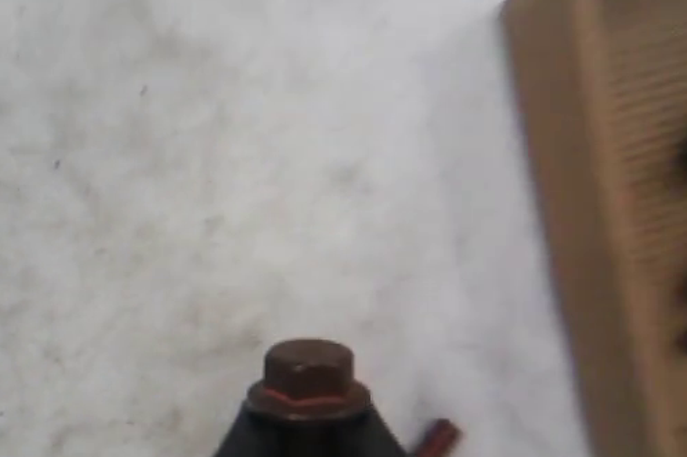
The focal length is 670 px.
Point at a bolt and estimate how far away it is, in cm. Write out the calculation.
Position in the image: (304, 369)
Edge pixels: (264, 370), (353, 370)
Apparent span = 353 − 264 = 89 px
True span ≈ 1.3 cm
Distance = focal length × true span ÷ apparent span = 670 × 1.3 ÷ 89 = 9.8 cm
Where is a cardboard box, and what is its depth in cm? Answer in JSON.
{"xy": [625, 44], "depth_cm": 20.6}
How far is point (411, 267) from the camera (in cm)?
20.1
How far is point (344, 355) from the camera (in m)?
0.101
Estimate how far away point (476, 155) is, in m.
0.202
